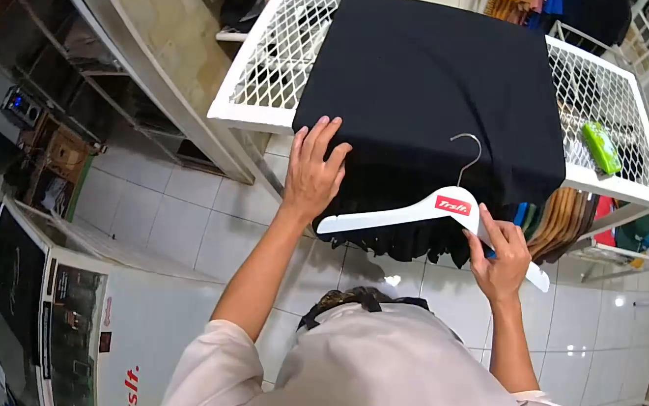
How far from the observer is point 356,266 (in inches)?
58.01

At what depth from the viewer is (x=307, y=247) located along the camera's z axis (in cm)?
149.3

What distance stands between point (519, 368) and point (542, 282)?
0.518ft

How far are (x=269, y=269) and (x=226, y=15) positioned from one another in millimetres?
934

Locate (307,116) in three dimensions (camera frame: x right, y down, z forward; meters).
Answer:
(-0.029, -0.138, 0.477)

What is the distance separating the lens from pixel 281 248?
1.503 ft

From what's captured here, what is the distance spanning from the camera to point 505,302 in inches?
14.77

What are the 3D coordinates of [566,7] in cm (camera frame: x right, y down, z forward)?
(126.0, -107.2, 97.5)

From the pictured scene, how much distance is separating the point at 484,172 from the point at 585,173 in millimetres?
217

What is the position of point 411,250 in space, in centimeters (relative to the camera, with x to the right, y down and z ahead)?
(24.9, 13.9, 85.0)

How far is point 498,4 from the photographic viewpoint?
1.29 m

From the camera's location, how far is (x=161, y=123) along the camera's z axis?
136.9cm

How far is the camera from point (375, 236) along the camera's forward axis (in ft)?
2.69

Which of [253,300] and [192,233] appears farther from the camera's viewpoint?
[192,233]

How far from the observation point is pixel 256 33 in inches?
22.31

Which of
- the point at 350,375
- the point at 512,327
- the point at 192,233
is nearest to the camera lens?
the point at 350,375

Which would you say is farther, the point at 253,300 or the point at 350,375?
the point at 253,300

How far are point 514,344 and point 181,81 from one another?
3.761 feet

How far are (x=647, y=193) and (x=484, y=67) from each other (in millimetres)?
463

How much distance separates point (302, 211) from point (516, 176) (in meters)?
0.35

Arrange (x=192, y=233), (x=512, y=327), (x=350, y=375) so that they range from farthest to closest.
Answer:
(x=192, y=233)
(x=512, y=327)
(x=350, y=375)

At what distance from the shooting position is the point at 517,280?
0.37 metres
